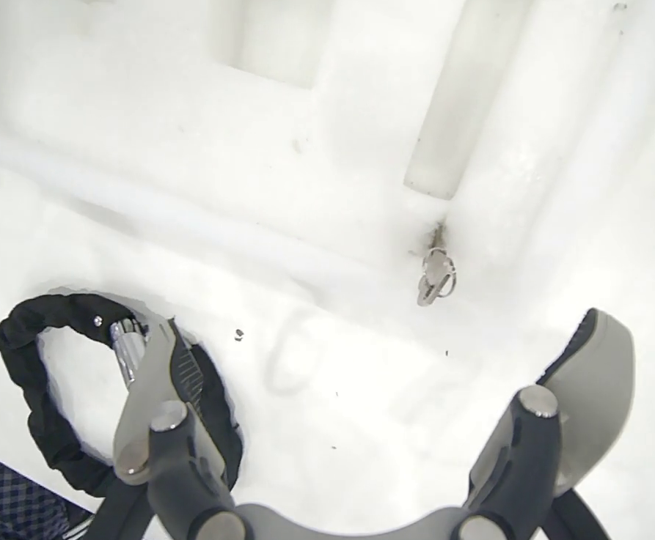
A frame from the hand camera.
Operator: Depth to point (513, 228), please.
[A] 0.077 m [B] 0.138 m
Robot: B
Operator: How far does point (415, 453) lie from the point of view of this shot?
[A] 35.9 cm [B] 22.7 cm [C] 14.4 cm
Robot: B
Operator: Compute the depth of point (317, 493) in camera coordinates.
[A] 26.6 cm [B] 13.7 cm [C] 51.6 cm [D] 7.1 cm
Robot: A
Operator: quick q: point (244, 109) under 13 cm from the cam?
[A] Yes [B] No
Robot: B
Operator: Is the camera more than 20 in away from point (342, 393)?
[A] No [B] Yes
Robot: A
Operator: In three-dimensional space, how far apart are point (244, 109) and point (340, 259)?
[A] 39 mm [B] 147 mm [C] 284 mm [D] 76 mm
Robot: D
